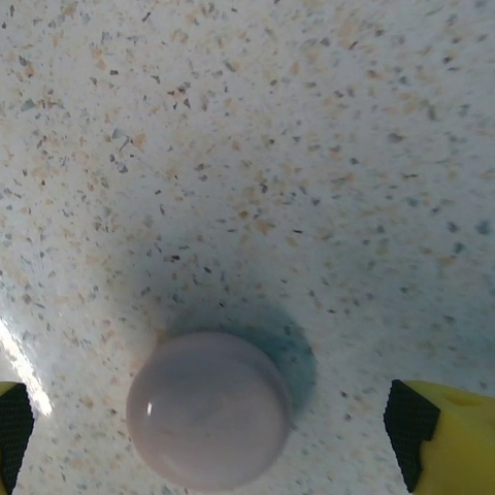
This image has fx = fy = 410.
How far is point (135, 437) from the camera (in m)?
0.120
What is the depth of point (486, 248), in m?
0.120
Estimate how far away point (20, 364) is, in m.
0.134
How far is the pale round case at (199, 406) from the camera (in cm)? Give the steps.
True span ≈ 4.7 cm
Edge pixels: (141, 368), (277, 456)
Span in the image = √((277 - 141)² + (456 - 368)²) = 162 px
Distance = focal length · true span / span in the image = 410 · 4.7 / 162 = 11.9 cm
